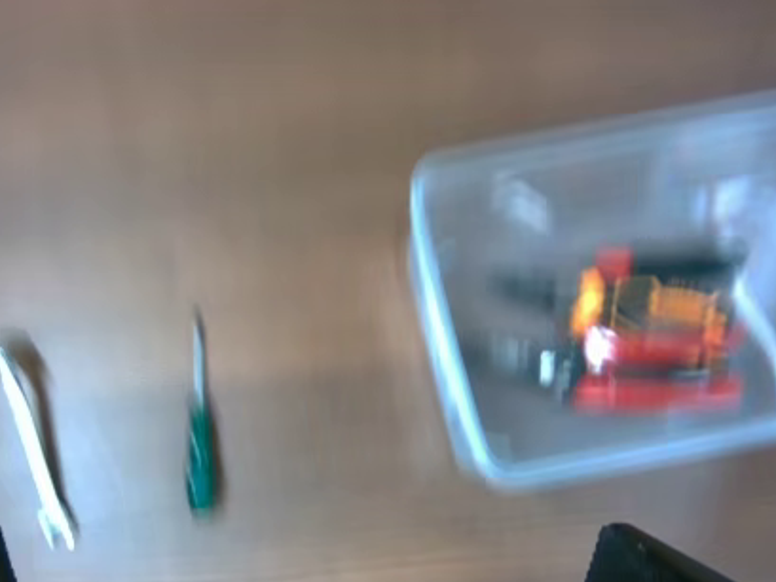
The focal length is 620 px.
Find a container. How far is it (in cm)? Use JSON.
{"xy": [769, 171], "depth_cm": 44.4}
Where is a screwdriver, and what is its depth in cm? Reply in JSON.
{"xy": [203, 459], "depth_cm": 40.3}
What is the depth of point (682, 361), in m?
0.397
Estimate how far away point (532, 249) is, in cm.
43.6
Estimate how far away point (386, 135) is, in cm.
46.2
